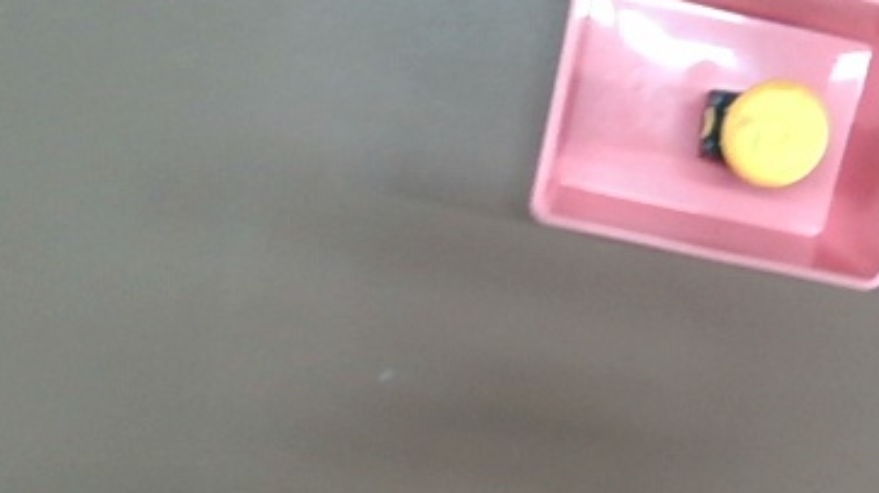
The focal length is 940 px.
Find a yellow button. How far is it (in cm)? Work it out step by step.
Pixel: (775, 125)
Endpoints: (722, 133), (829, 133)
Size in pixels = 829 - 722 = 107 px
Actual size ≈ 4.0 cm
Distance from the camera = focal length · actual size / size in pixels = 940 · 4.0 / 107 = 35.1 cm
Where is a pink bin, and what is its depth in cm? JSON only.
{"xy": [673, 27], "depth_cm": 41.6}
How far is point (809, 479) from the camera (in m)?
0.470
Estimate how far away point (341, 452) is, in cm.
46.4
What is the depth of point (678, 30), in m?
0.417
